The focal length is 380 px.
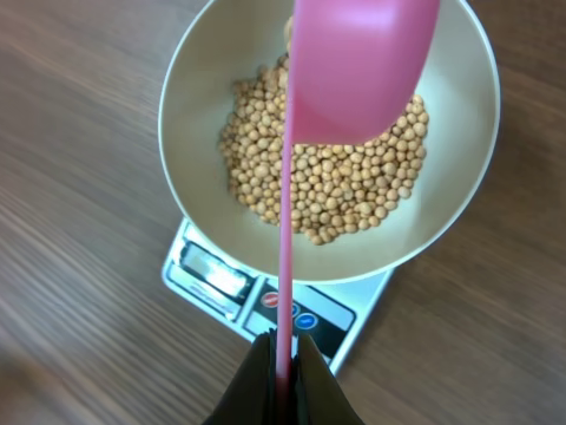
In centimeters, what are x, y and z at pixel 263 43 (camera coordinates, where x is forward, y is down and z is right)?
(23.9, -10.6, -1.2)

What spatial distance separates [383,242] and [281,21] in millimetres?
145

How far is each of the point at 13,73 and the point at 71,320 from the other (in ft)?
0.812

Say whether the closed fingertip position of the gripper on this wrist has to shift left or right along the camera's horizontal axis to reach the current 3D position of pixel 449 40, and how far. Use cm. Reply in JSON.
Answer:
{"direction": "right", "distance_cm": 8.1}

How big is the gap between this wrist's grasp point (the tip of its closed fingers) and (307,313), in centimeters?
17.5

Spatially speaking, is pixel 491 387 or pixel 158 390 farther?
pixel 158 390

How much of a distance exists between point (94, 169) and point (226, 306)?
0.177 meters

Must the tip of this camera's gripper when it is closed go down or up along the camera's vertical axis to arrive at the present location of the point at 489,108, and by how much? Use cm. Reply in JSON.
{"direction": "up", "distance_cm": 8.1}

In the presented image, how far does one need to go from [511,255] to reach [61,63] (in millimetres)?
413

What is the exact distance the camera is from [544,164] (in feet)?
0.819

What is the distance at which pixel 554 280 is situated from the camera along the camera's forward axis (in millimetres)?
245

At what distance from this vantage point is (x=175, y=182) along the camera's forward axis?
20.6 centimetres

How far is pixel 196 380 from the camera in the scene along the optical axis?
0.306 meters

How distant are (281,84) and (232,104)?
35mm

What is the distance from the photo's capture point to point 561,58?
250mm

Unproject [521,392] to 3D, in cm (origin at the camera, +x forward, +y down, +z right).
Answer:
(24.7, 11.8, 15.6)

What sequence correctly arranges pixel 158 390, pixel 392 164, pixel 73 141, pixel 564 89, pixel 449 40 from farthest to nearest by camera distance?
1. pixel 73 141
2. pixel 158 390
3. pixel 564 89
4. pixel 392 164
5. pixel 449 40

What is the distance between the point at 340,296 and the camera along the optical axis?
0.849 ft

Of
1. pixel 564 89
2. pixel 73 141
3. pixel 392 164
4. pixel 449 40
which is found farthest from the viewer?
pixel 73 141

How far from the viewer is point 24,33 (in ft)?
1.224

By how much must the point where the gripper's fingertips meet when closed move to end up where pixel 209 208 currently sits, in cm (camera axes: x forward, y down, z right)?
(12.4, -3.7, -4.2)

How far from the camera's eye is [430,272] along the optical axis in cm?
26.5

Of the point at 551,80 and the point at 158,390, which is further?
the point at 158,390

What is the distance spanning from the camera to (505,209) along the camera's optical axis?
0.254m

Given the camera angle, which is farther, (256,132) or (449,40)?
(256,132)

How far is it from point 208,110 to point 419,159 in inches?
5.22

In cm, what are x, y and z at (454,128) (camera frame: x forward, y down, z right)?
(20.8, -4.6, 9.4)
